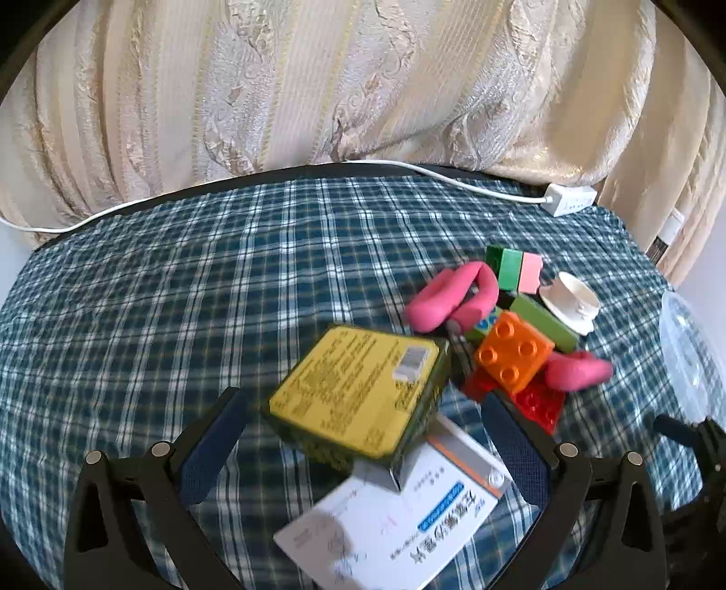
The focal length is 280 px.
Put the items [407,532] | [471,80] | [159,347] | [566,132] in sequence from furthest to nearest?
[566,132]
[471,80]
[159,347]
[407,532]

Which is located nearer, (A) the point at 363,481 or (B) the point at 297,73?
(A) the point at 363,481

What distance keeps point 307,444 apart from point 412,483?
49 mm

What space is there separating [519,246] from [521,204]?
12.3 cm

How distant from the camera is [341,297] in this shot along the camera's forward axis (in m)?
0.199

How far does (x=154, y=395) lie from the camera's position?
0.446 feet

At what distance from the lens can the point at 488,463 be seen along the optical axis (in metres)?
0.109

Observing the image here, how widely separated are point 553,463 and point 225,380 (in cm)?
16.7

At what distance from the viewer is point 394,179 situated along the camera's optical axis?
33.9 cm

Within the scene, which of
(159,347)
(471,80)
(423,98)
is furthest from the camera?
(423,98)

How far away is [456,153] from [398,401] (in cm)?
35.7

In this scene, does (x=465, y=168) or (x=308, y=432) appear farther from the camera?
(x=465, y=168)

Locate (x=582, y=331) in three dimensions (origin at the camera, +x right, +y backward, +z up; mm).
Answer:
(185, -182, -21)

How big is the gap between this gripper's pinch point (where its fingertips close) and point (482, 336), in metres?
0.089

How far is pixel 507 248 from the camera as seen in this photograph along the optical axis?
25.8cm

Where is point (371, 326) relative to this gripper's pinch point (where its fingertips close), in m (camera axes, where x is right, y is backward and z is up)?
(0.005, -0.054, 0.022)

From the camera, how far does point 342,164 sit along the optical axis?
0.350 metres

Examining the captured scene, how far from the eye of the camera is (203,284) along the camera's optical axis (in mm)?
200

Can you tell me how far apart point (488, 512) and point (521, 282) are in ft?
0.536

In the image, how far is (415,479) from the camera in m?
0.105

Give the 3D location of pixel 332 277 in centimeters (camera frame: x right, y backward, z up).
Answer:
(-2.4, -21.1, 2.3)

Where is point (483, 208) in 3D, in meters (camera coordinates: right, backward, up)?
(0.148, -0.310, 0.124)

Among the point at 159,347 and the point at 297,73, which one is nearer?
the point at 159,347

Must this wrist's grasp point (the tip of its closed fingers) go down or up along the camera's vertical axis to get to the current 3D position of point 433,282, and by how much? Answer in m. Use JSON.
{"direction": "up", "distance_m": 0.052}

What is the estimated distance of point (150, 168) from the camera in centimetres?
27.1

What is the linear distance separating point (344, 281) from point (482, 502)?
0.564ft

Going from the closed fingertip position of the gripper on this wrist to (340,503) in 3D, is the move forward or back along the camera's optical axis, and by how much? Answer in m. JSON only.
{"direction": "back", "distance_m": 0.034}
